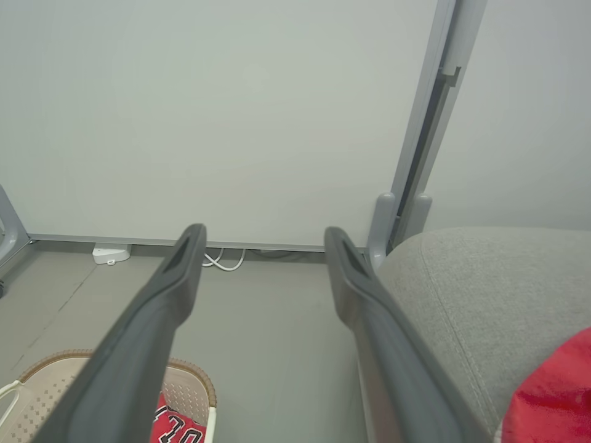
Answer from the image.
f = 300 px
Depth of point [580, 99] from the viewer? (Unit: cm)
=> 57.5cm
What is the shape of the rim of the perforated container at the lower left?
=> Rounded and curved
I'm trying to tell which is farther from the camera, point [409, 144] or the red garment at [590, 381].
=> Point [409, 144]
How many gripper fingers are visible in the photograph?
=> Two gripper fingers are visible.
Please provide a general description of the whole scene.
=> The photograph shows a grey floor in front of large, pale upright panels with grey frames. A cream perforated basket containing a red item with white markings is at the lower left, and a grey upholstered surface with a red item on it is at the right. A small white object and a white cable lie on the floor near the panels.
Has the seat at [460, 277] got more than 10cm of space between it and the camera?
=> Yes
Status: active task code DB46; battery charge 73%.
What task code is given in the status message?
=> The active task code is DB46.
